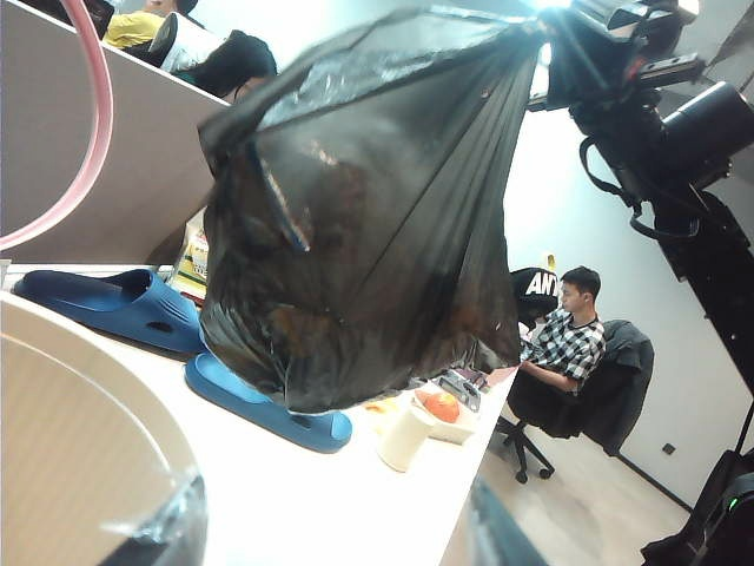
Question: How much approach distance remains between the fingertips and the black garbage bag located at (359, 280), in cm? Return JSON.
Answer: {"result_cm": 27.0}

